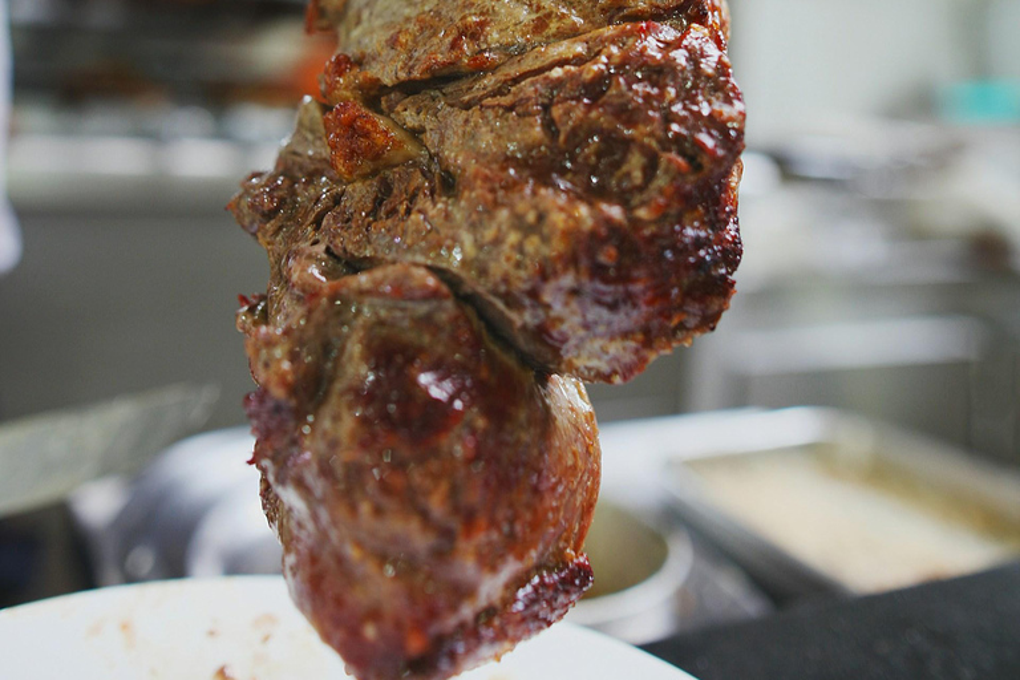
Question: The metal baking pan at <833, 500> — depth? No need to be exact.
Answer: about 1133 millimetres

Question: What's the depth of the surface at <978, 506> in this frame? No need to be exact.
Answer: about 1084 millimetres

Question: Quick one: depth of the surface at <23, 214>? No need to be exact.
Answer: about 1293 millimetres

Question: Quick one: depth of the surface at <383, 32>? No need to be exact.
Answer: about 501 millimetres

